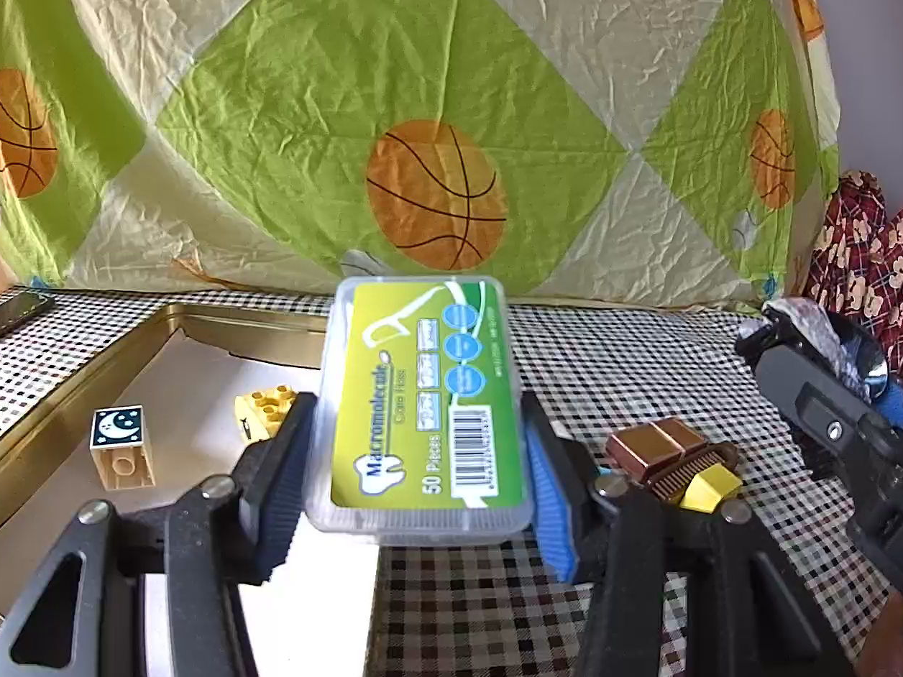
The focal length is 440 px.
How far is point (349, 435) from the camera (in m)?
0.098
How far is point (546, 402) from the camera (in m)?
0.335
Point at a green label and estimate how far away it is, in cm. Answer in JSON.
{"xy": [425, 422], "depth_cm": 10.0}
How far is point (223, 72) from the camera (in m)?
0.370
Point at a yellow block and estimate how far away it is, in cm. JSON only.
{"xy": [709, 488], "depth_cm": 19.4}
